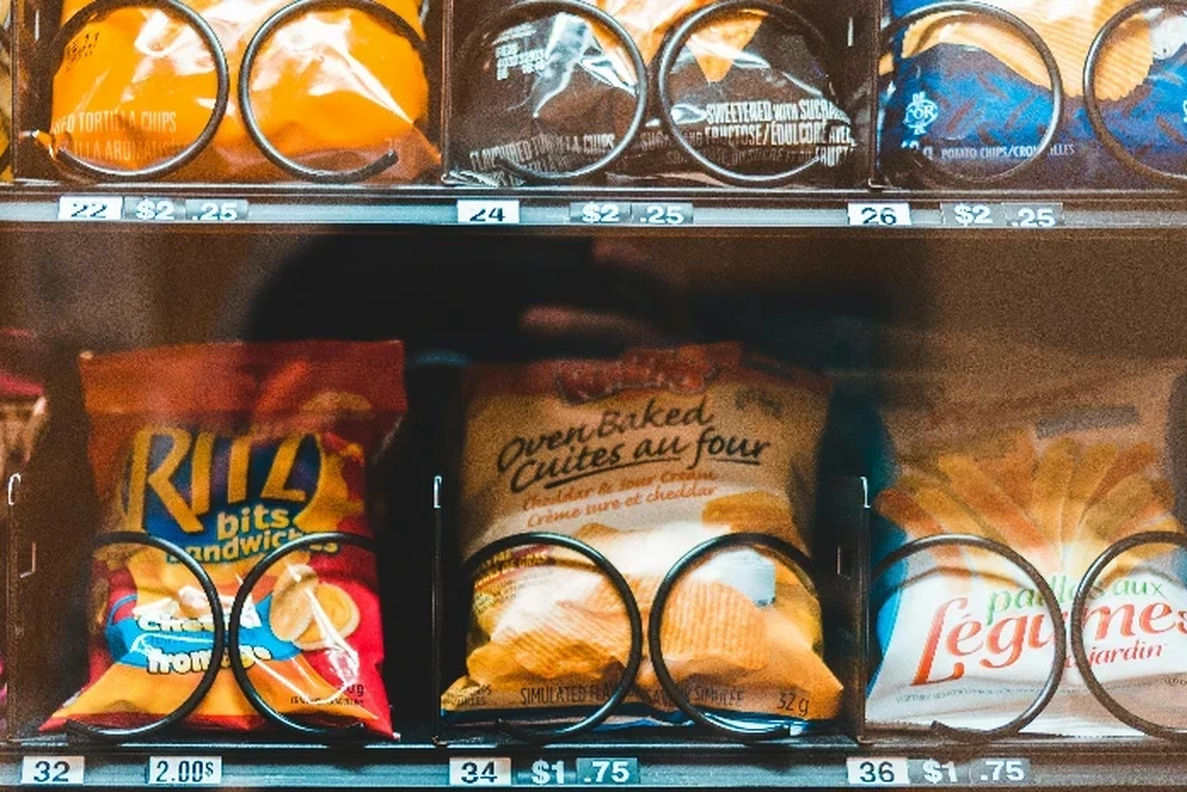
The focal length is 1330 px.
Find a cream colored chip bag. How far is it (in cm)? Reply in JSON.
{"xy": [641, 515], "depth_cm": 57.7}
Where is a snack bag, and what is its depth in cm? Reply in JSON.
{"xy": [230, 515], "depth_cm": 58.2}
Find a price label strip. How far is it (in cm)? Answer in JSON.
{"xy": [937, 772], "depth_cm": 53.1}
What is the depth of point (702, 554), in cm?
54.3
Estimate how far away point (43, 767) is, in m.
0.532
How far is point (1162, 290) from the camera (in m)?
0.594
